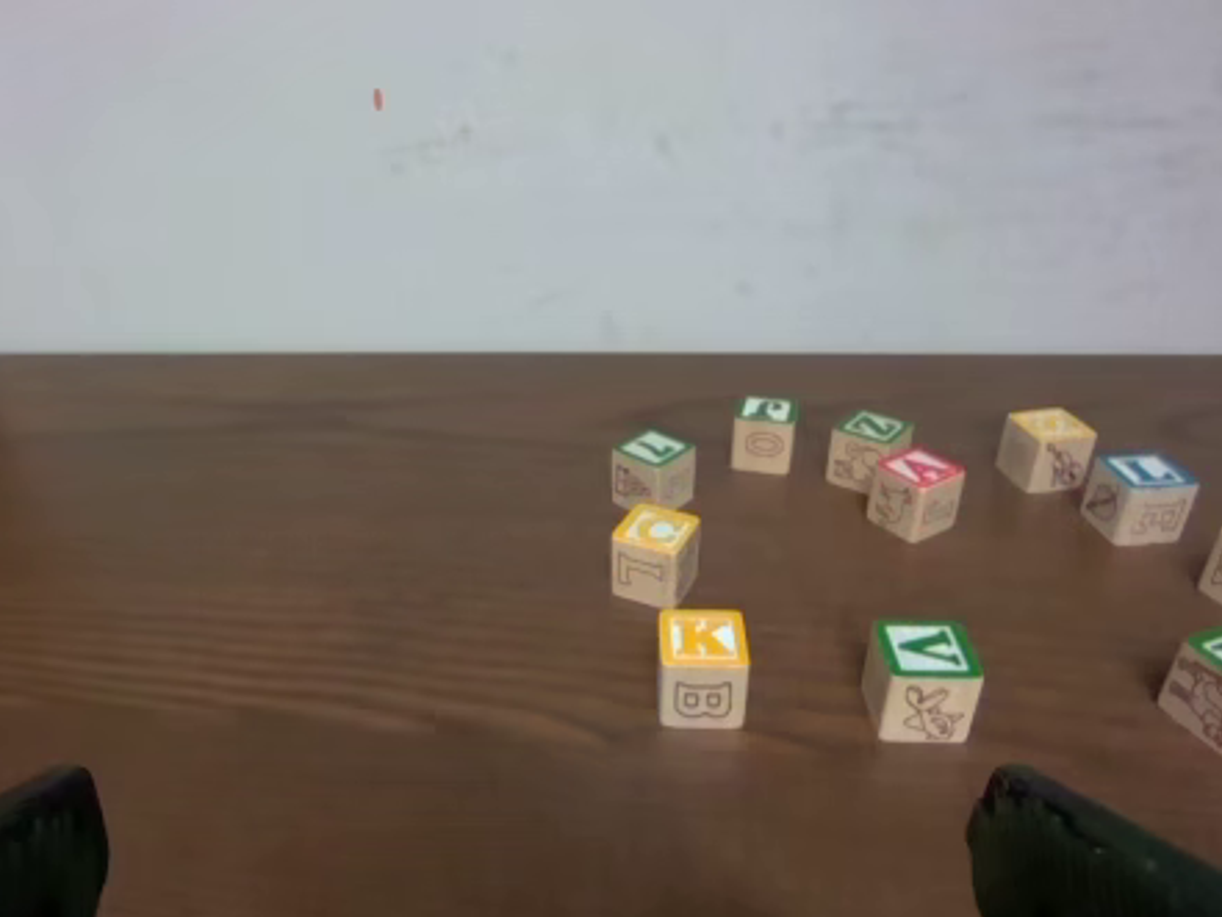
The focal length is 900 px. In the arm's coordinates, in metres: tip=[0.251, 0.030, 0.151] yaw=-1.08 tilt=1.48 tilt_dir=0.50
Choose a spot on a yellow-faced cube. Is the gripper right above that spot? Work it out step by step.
Yellow-faced cube: pixel (705, 655)
Where the gripper would land: below the picture
Error right in the picture ~ 0.055 m
Error up in the picture ~ 0.175 m
Picture right, in the arm's axes = (cos(yaw), sin(yaw)) = (cos(-1.08), sin(-1.08)) = (0.471, -0.882)
Picture up, in the arm's axes = (-sin(yaw), cos(yaw)) = (0.882, 0.471)
Move = error right * picture right + error up * picture up = 0.055 * (0.471, -0.882) + 0.175 * (0.882, 0.471) = (0.180, 0.034) m
New position = tip + move = (0.251, 0.030) + (0.180, 0.034) = (0.431, 0.064) m
Distance to move = sqrt(0.180**2 + 0.034**2) = 0.183 m
Lined up (within 0.02 m)? 0.183 >= 0.02, so no
